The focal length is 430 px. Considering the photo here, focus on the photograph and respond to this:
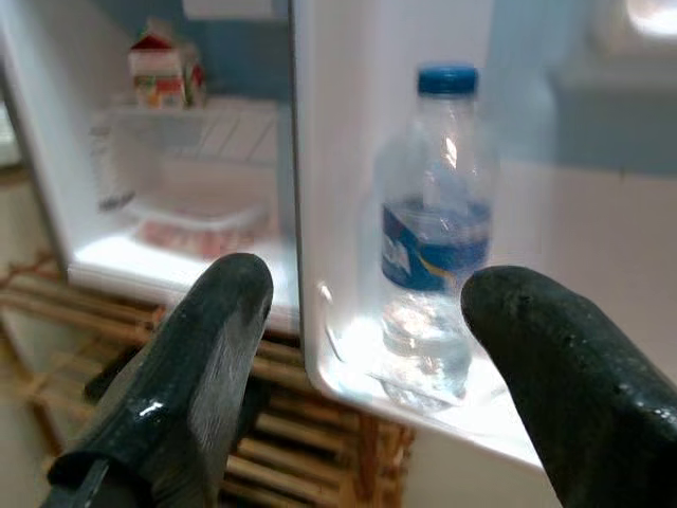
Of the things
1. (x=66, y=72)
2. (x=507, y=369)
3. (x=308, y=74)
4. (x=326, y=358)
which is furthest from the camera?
(x=66, y=72)

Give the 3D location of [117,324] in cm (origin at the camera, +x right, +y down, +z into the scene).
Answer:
(-26.4, 8.9, 51.0)

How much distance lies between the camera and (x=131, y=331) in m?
0.49

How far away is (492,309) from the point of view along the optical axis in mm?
90

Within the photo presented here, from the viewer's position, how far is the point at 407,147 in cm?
22.6

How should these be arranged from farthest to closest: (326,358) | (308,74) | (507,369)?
(326,358) → (308,74) → (507,369)

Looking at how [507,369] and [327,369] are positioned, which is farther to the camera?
[327,369]

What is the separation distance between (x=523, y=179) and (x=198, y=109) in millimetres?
429

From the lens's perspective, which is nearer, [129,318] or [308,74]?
[308,74]

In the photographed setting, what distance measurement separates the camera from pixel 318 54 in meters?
0.22

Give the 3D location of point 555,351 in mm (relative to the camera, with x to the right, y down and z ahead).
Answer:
(35, 17, 70)

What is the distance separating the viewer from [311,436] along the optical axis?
55.6cm

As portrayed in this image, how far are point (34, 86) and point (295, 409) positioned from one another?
0.50 metres

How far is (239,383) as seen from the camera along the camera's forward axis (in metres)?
0.08

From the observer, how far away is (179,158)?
63.1 cm

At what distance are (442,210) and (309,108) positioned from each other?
0.09m

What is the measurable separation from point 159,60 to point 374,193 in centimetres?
35.7

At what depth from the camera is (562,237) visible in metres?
0.26

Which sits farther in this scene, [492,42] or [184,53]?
[184,53]

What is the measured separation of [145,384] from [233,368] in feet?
0.06

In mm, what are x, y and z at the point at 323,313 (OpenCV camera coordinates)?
(-11, 43, 289)

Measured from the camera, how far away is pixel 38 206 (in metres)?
0.51

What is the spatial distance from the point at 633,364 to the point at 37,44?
0.59 metres
